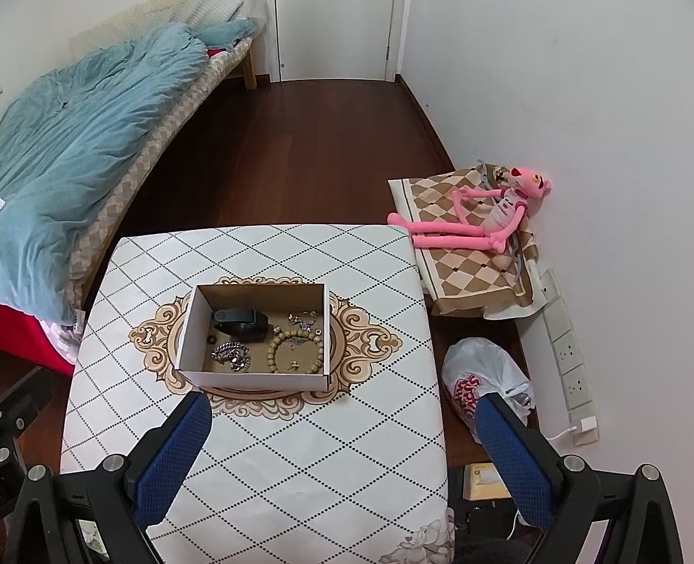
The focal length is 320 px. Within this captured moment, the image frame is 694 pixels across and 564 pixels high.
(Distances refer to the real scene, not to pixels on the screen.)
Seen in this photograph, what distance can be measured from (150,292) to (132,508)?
504mm

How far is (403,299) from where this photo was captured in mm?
478

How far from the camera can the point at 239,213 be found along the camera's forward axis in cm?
121.2

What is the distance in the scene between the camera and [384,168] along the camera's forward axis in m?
1.42

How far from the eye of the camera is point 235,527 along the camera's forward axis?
0.927 feet

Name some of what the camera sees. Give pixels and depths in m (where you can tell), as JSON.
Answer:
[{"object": "black watch", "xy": [240, 324], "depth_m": 0.394}, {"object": "white plastic bag", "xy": [487, 377], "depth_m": 0.701}, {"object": "silver chain bracelet", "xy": [233, 354]}, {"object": "pink plush toy", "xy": [479, 214], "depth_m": 0.918}, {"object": "white cardboard box", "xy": [252, 379], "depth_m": 0.346}, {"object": "blue duvet", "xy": [46, 160]}]

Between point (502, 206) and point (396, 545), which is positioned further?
point (502, 206)

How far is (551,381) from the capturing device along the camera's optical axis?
26.60 inches

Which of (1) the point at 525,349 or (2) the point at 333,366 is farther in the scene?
(1) the point at 525,349

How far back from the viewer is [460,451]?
738 mm

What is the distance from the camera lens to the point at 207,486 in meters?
0.31

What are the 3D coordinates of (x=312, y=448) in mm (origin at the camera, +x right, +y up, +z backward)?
(-42, -204, -350)

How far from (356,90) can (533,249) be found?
5.959 feet

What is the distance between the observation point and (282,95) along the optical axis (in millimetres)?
1904

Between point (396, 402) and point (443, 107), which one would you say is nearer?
point (396, 402)

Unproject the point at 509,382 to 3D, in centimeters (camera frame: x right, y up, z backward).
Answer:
(40.2, -23.9, -67.9)

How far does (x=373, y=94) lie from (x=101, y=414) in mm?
2281

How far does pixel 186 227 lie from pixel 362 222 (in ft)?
2.33
